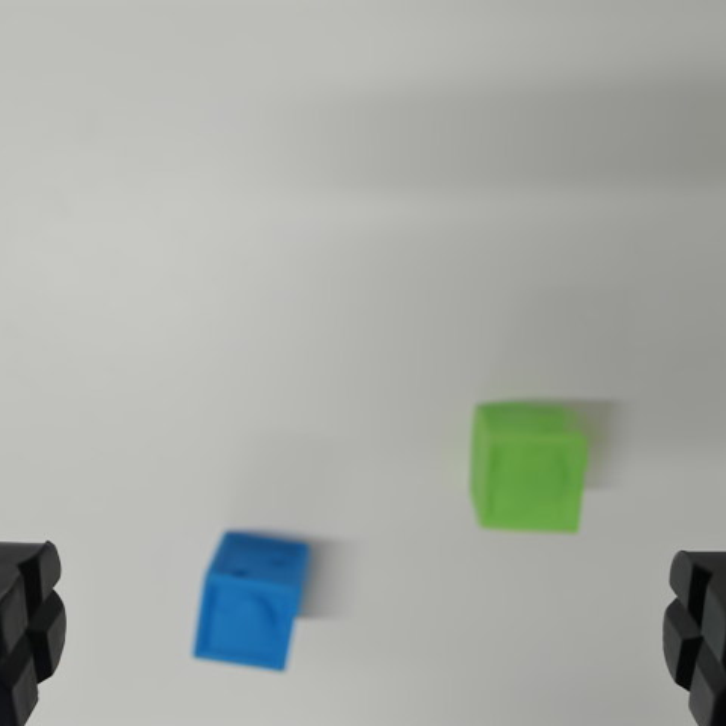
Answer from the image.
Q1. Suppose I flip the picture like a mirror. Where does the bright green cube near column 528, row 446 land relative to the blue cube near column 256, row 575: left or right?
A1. left

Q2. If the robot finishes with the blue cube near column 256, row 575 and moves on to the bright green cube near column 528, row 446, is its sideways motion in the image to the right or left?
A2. right

